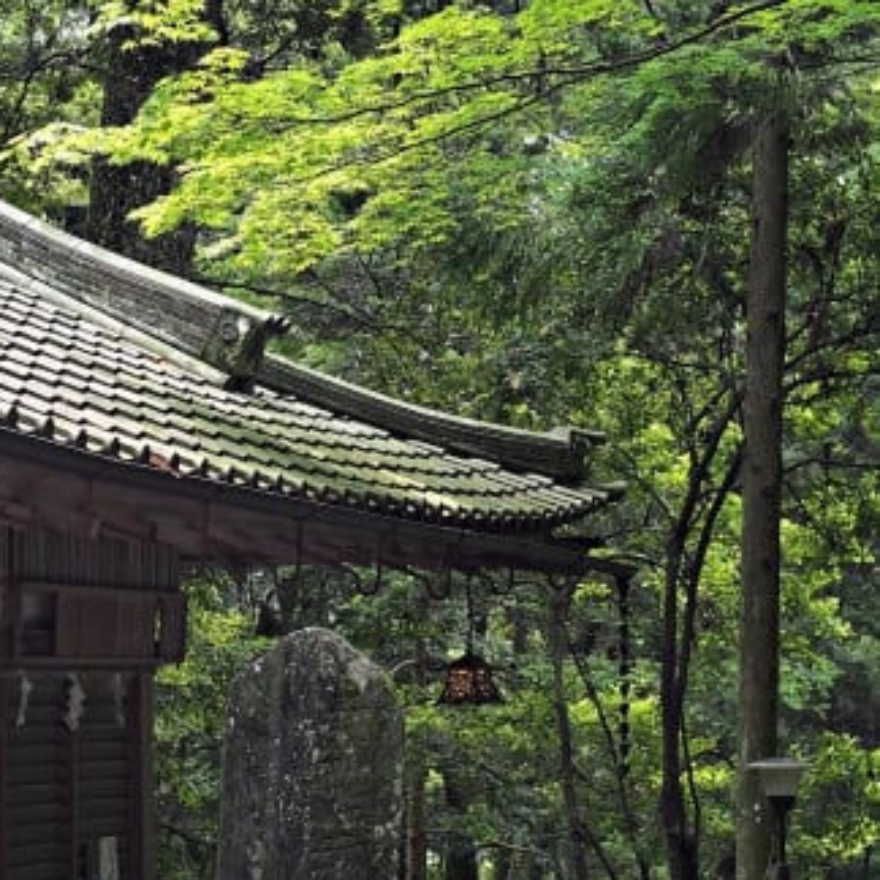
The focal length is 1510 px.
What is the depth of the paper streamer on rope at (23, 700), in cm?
814.8
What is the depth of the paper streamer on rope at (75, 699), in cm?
856.2
